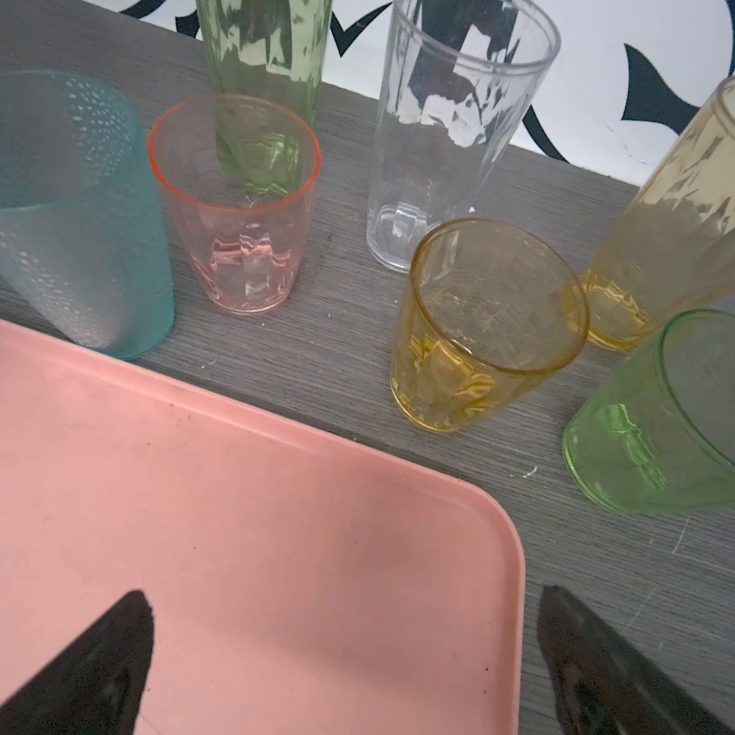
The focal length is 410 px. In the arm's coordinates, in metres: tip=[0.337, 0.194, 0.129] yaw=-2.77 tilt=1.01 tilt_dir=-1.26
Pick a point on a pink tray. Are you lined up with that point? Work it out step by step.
Pink tray: at (326, 570)
Where the gripper would land if it went straight down: (320, 621)
Error right in the picture ~ 0.002 m
Error up in the picture ~ 0.021 m
Picture right, in the arm's axes = (cos(yaw), sin(yaw)) = (cos(-2.77), sin(-2.77)) = (-0.932, -0.363)
Picture up, in the arm's axes = (-sin(yaw), cos(yaw)) = (0.363, -0.932)
Move = error right * picture right + error up * picture up = 0.002 * (-0.932, -0.363) + 0.021 * (0.363, -0.932) = (0.006, -0.020) m
Goal = tip + move = (0.337, 0.194) + (0.006, -0.020) = (0.343, 0.174) m
Distance to move = sqrt(0.006**2 + (-0.020)**2) = 0.021 m
Lined up (within 0.02 m)? 0.021 >= 0.02, so no
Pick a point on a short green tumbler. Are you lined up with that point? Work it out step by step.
Short green tumbler: at (710, 448)
Where the gripper would land if it went straight down: (320, 621)
Error right in the picture ~ 0.148 m
Error up in the picture ~ 0.053 m
Picture right, in the arm's axes = (cos(yaw), sin(yaw)) = (cos(-2.77), sin(-2.77)) = (-0.932, -0.363)
Picture up, in the arm's axes = (-sin(yaw), cos(yaw)) = (0.363, -0.932)
Move = error right * picture right + error up * picture up = 0.148 * (-0.932, -0.363) + 0.053 * (0.363, -0.932) = (-0.119, -0.103) m
Goal = tip + move = (0.337, 0.194) + (-0.119, -0.103) = (0.218, 0.091) m
Distance to move = sqrt((-0.119)**2 + (-0.103)**2) = 0.157 m
Lined up (within 0.02 m)? 0.157 >= 0.02, so no
